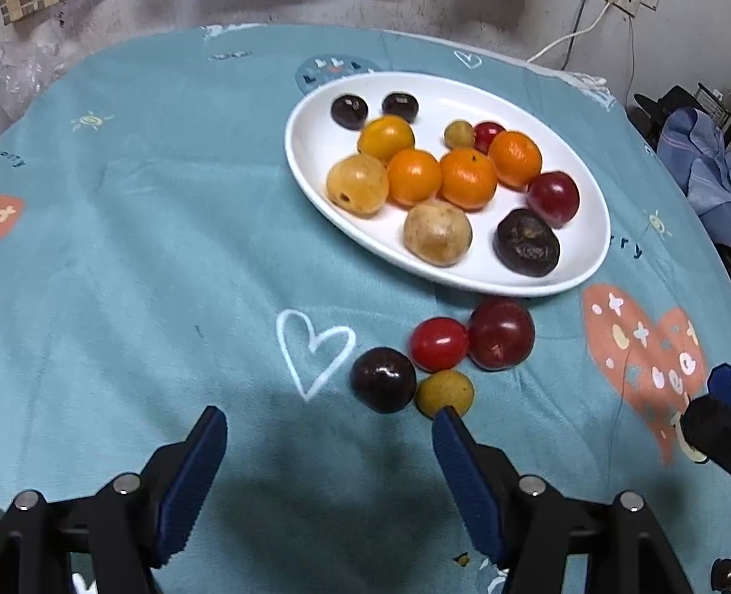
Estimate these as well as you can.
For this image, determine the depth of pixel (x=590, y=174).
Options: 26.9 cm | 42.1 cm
26.9 cm
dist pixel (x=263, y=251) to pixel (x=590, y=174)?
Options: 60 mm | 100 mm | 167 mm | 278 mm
278 mm
